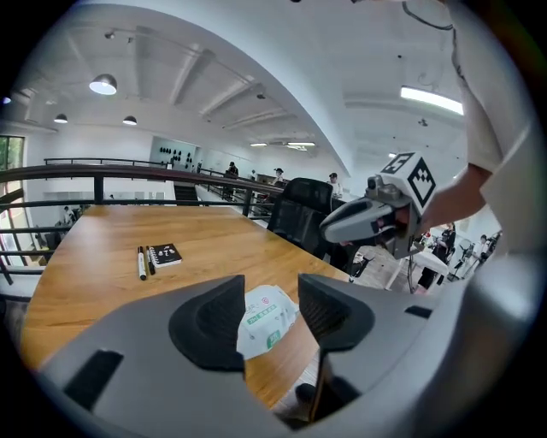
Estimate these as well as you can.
In the real scene, the point at [255, 302] and the point at [373, 162] are separated by 6.0 meters, point to point.
In the real scene, the point at [282, 318] and the point at [308, 151] are separated by 6.1 meters, point to point.
In the real scene, the point at [377, 120] and the point at [315, 131] are separated by 2.3 meters, point to point.
Of the point at [282, 318] and the point at [314, 121], the one in front from the camera's view is the point at [282, 318].
When the point at [315, 131] and the point at [377, 120] are compared by camera distance, the farther is the point at [377, 120].
Of the two, the point at [255, 302] and the point at [308, 151], the farther is the point at [308, 151].
In camera coordinates, the point at [373, 162] has a depth of 4.1 meters.
